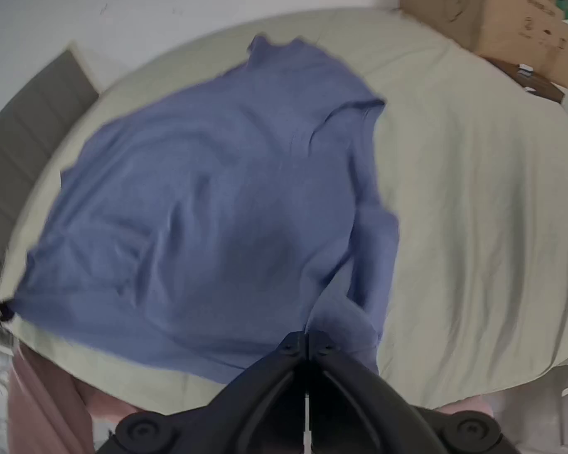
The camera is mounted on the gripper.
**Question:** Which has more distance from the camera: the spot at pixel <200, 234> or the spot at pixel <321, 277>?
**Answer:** spot at pixel <200, 234>

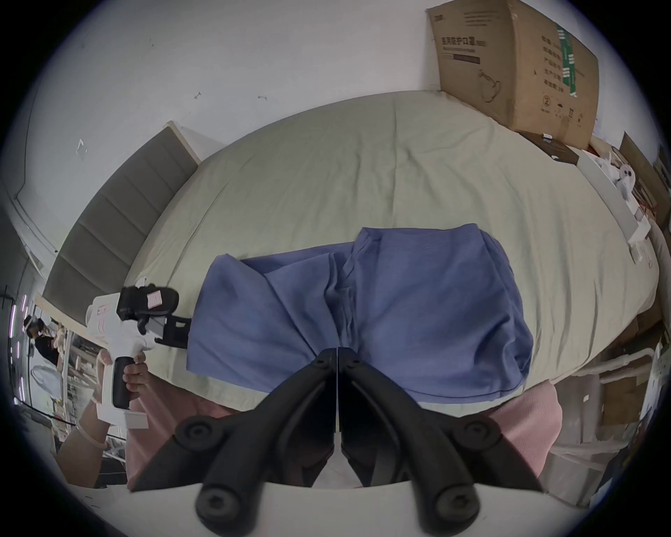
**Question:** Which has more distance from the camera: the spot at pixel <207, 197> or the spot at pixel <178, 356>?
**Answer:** spot at pixel <207, 197>

